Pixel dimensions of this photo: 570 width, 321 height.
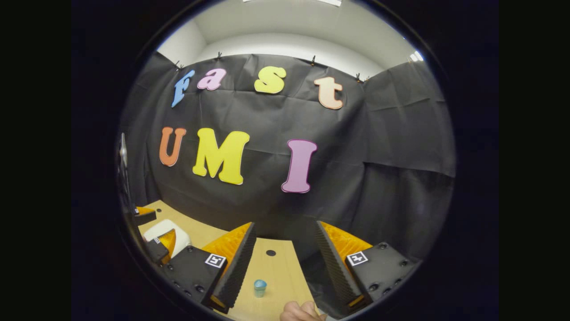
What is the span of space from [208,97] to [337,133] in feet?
2.673

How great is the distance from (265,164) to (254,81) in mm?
592

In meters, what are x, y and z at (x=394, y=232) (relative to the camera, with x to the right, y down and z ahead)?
(0.581, 0.344, 0.530)

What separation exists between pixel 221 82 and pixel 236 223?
1003mm

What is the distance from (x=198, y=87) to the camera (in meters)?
0.689

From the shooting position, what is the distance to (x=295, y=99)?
749 millimetres

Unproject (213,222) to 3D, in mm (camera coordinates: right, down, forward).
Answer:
(-417, 337, 787)

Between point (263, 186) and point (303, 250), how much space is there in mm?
537

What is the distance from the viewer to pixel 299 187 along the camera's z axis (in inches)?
29.58

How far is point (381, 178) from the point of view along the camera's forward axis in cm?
69.3

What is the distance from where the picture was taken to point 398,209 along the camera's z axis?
55.2 centimetres

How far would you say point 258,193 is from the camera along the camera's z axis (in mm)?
747

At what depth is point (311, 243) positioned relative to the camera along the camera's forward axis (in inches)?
31.64

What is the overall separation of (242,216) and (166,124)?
86.5cm

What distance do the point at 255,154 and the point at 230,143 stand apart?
15.2cm

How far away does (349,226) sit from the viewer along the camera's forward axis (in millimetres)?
813

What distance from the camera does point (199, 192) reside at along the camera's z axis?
75.1 centimetres

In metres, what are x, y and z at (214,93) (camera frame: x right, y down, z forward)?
(-0.418, -0.568, 0.709)
